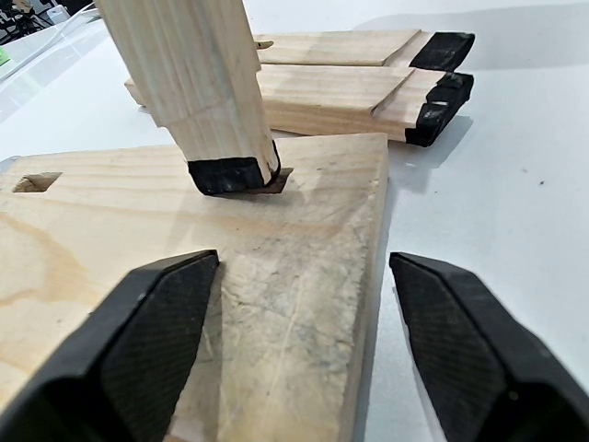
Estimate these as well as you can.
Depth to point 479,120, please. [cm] Approximately 14.0 cm.
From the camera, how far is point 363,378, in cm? I'd estimate 9.0 cm.
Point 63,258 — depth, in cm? Around 12.0 cm.
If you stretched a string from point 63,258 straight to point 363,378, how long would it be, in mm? They're about 131 mm apart.
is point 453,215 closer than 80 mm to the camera no
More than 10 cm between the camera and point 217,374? no
